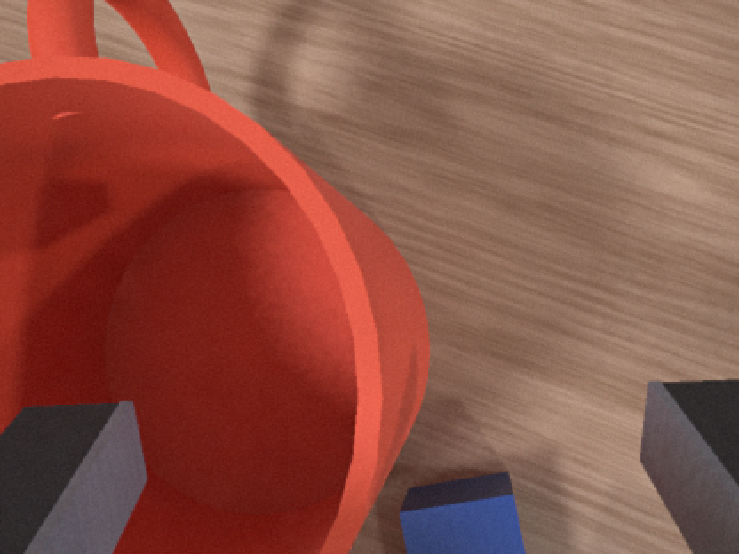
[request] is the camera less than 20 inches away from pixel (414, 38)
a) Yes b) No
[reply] a
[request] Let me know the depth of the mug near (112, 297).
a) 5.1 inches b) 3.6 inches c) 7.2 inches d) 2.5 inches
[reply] c
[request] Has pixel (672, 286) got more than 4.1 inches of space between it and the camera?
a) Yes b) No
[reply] a
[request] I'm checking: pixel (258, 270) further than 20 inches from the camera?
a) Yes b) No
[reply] b
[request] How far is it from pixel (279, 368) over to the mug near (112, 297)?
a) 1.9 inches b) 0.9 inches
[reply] a
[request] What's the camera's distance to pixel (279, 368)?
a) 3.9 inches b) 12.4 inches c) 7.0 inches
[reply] c
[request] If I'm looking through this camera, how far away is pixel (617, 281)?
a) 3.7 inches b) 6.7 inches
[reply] b
